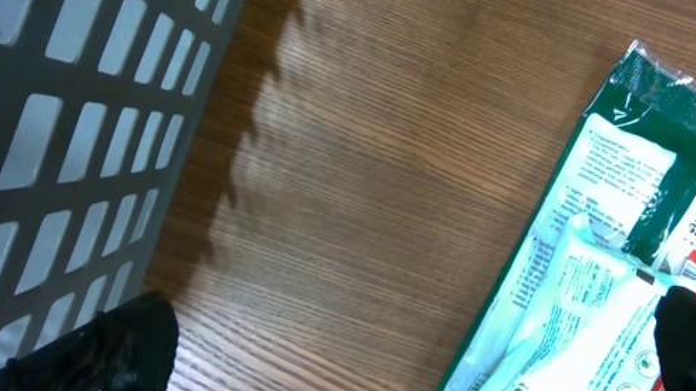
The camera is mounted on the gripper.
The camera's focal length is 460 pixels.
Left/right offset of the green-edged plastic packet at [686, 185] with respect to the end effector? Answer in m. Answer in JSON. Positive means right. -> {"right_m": 0.149}
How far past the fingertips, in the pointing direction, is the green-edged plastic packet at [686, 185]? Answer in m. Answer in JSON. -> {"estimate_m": 0.149}
